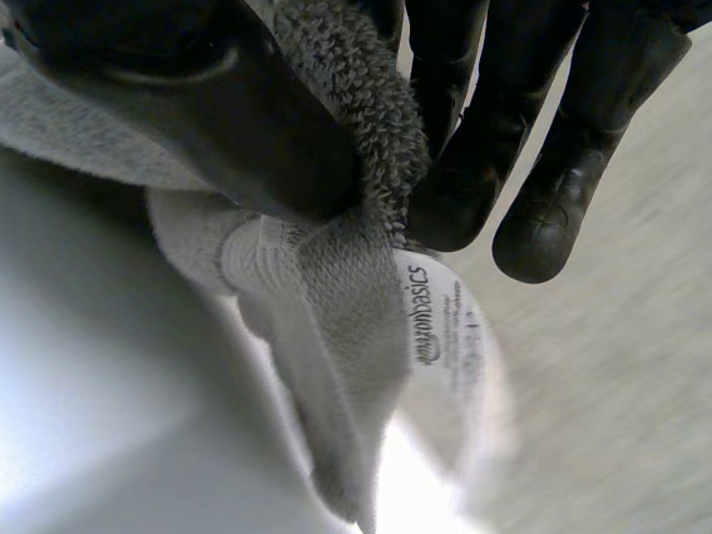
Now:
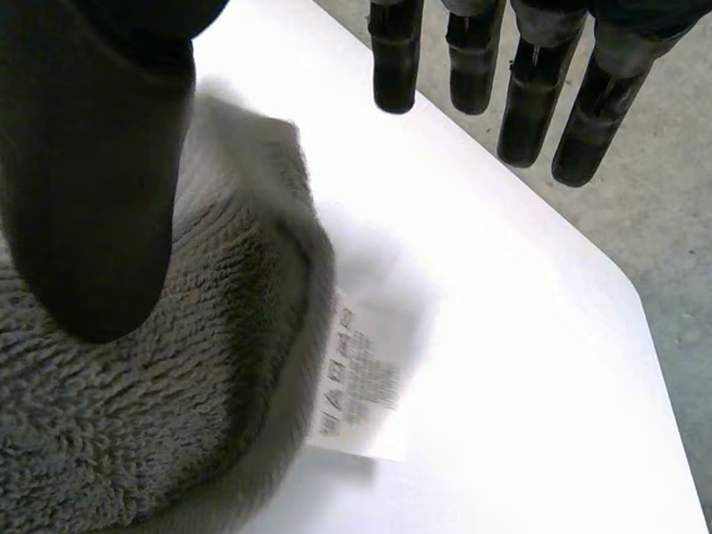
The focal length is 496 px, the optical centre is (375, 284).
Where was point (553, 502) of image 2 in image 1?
out of view
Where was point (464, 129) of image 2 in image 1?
[418, 435]
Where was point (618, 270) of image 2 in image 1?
out of view
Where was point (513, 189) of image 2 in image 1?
[451, 514]
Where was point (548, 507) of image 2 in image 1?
out of view
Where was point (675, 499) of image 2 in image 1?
out of view
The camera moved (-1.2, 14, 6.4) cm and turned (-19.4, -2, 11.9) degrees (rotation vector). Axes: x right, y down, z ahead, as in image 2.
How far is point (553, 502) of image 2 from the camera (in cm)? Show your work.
Same point in image 1: out of view, so can't triangulate
Estimated depth ≈ 21.8 cm
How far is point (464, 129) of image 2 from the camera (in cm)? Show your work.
Same point in image 1: (418, 435)
Lens distortion: small
With the camera's turn undone = (418, 435) rotated by (19.4, 2, -11.9) degrees = (446, 251)
Disparity in y = 251 - 129 = 122 px
Pixels from centre = 251 - 284 = -33 px
Depth = (focal length × move down - pixels from centre × move ahead) / disparity = (496 × 14 - (-33) × 6.4) / 122 = (6944 - (-211.2)) / 122 = 7155.2 / 122 = 58.6 cm
